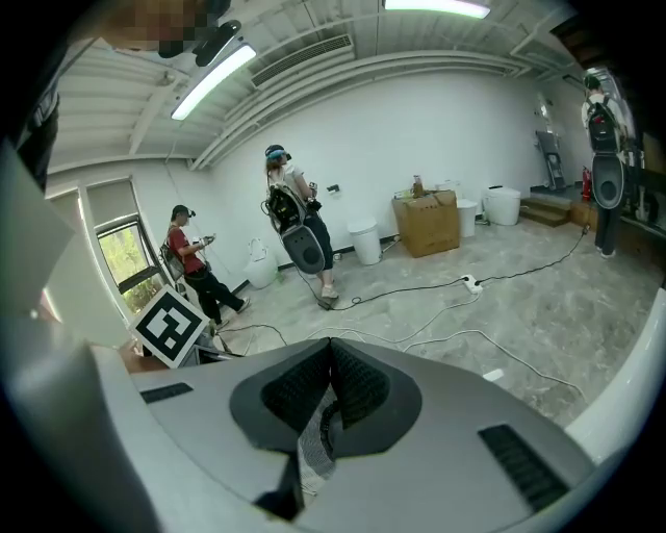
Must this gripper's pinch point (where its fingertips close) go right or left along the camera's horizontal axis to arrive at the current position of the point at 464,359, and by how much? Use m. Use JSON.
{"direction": "right", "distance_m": 0.664}

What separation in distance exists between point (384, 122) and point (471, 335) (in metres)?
2.590

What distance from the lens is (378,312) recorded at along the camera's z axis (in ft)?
3.724

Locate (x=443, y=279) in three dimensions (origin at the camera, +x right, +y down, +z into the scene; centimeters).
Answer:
(94.3, 13.6, 117.2)

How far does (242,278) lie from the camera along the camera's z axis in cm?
285.1

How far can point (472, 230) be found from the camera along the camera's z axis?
5.178 feet

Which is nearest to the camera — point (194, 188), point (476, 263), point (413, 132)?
point (476, 263)

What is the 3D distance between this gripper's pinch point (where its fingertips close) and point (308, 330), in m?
1.231

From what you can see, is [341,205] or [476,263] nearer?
[476,263]

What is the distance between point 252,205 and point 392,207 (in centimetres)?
239.1

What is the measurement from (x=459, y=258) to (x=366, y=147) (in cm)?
186.5

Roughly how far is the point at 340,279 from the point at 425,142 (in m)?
2.245

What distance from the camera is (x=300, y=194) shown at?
1.281 meters

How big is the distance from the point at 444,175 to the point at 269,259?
3073mm

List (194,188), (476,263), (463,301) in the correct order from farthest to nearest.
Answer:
1. (194,188)
2. (476,263)
3. (463,301)

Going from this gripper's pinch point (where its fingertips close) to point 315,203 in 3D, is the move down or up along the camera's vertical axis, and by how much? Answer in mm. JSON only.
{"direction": "up", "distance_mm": 573}

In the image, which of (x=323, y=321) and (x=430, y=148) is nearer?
(x=323, y=321)

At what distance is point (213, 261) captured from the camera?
2338 millimetres

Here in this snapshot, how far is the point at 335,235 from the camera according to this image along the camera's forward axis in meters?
2.550

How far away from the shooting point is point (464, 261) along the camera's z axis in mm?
1256

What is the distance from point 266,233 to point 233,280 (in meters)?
1.079

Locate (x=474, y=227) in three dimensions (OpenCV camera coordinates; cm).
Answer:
(178.9, -45.8, 157.4)

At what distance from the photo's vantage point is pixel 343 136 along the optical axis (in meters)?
1.887

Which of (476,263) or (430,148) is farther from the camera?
(430,148)

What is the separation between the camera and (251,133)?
198.3 centimetres

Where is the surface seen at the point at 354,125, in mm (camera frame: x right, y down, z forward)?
(305, -1954, 1793)

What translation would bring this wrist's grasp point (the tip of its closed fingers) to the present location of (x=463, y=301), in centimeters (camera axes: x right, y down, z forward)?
(91.1, 20.9, 78.2)
